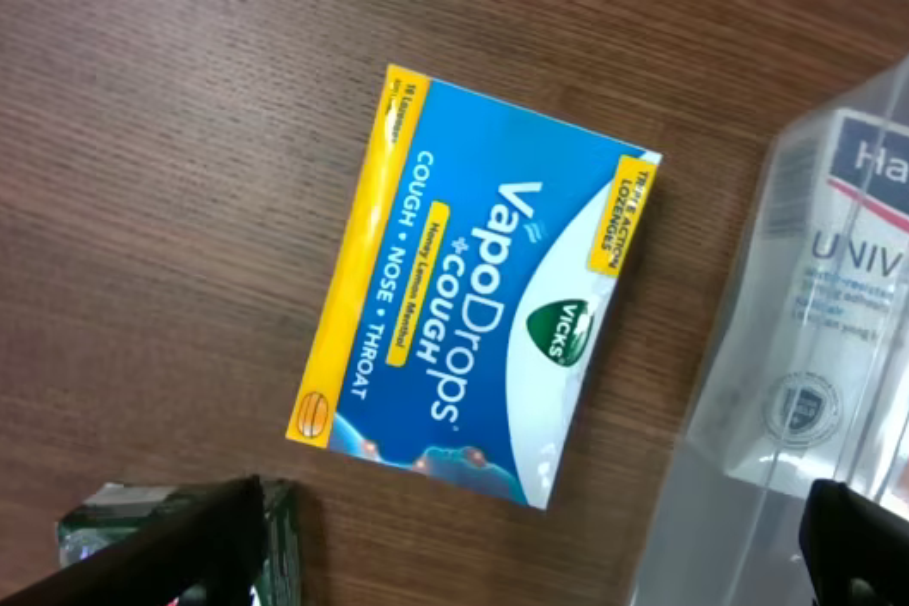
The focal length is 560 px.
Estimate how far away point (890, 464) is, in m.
0.155
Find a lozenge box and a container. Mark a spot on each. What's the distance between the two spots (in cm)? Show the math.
Lozenge box: at (499, 199), depth ≈ 15.4 cm
Container: at (808, 406), depth ≈ 15.3 cm
Offset across the image ≈ 10.2 cm
Depth offset = 15.4 - 15.3 = 0.1 cm
Total distance = √(offset across the image² + depth offset²) = √(10.2² + 0.1²) = 10.2 cm
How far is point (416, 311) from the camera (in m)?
0.156
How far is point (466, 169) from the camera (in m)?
0.153
